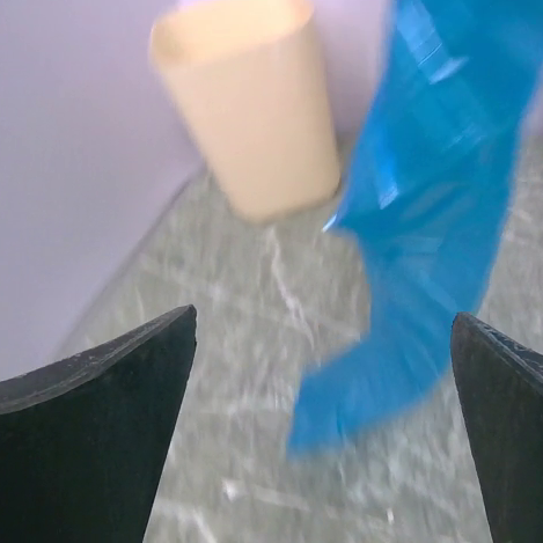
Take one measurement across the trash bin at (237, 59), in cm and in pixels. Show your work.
Real span ≈ 18.6 cm
Opposite edges: (187, 126), (325, 80)
Span in the image = √((325 - 187)² + (126 - 80)²) = 145 px
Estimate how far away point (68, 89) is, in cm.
59.4
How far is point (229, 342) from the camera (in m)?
0.57
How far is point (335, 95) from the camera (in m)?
0.81
